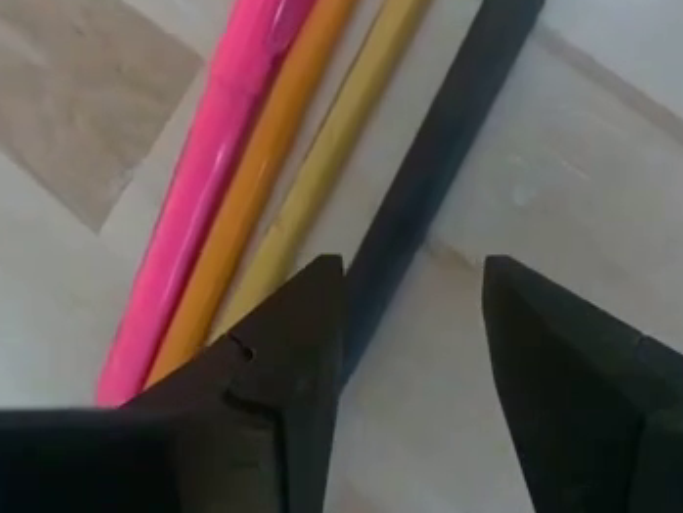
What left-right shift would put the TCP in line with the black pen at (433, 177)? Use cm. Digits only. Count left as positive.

-0.5

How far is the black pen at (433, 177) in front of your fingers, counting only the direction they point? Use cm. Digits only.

1.7

